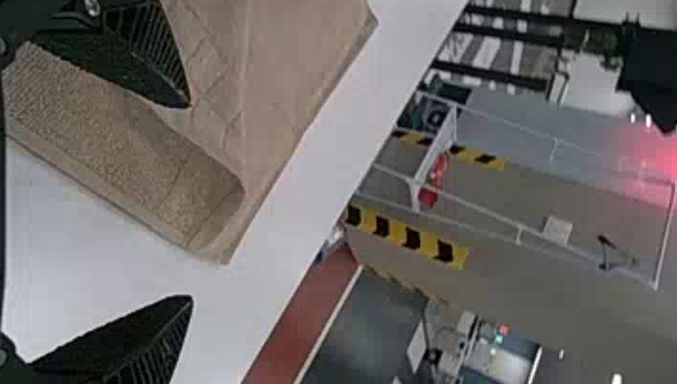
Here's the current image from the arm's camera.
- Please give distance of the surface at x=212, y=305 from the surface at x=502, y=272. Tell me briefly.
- 1.93 meters or so.
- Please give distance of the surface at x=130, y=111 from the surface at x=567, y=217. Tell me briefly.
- 2.29 meters or so.
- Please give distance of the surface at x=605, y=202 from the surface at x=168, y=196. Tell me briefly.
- 2.37 meters or so.
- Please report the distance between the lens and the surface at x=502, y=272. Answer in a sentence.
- It's 2.06 meters away.
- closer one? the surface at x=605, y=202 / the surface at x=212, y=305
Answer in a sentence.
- The surface at x=212, y=305 is in front.
